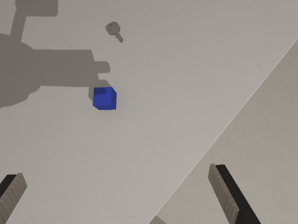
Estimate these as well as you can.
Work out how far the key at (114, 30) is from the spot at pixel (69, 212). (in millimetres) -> Roughly 292 millimetres.
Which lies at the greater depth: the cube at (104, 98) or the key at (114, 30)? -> the key
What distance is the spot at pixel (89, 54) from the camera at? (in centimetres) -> It's roughly 32.3 centimetres from the lens.
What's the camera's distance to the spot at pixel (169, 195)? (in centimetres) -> 26.0 centimetres from the camera.
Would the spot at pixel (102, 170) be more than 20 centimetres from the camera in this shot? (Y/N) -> Y
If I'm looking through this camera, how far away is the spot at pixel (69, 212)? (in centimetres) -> 26.7 centimetres or so.
